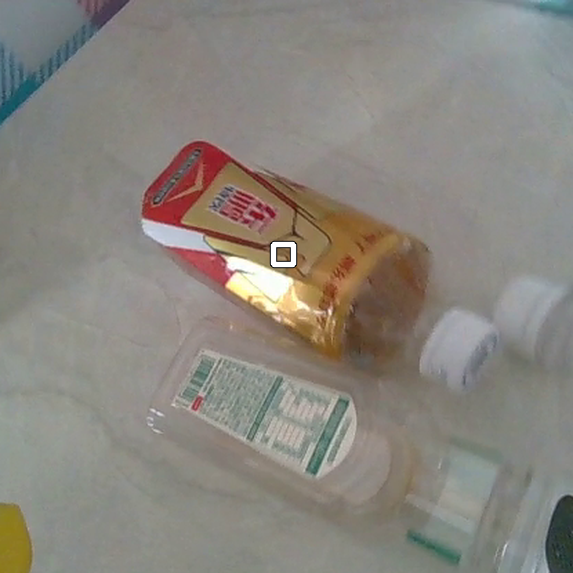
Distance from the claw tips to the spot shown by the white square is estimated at 14.7cm.
